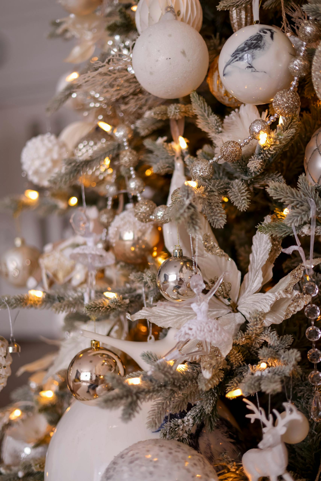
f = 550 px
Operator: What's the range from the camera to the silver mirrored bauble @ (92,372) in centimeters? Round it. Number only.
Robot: 59
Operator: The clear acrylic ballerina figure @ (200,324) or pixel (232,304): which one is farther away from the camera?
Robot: pixel (232,304)
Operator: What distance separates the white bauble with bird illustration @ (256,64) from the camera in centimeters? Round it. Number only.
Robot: 54
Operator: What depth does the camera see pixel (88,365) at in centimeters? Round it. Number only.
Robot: 60
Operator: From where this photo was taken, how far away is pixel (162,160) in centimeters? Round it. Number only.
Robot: 67
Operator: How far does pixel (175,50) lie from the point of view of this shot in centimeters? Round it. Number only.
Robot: 58
